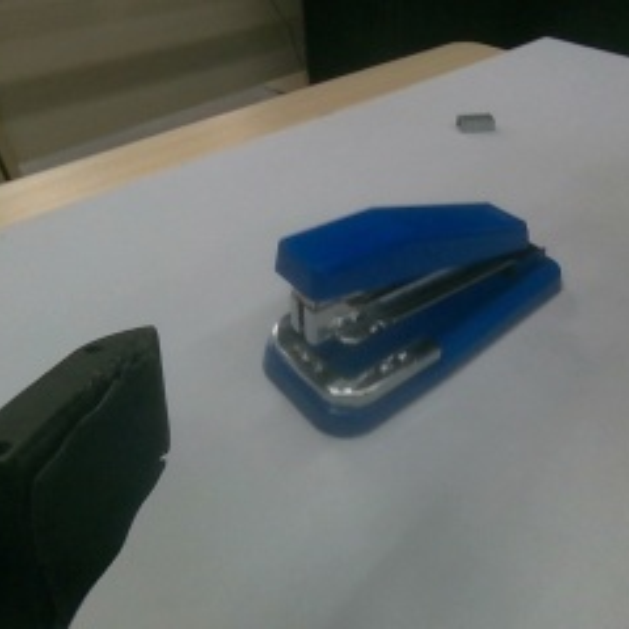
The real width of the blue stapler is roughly 7.1 centimeters.
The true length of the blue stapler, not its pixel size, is 11.5 centimeters.
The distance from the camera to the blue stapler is 21.4 centimeters.
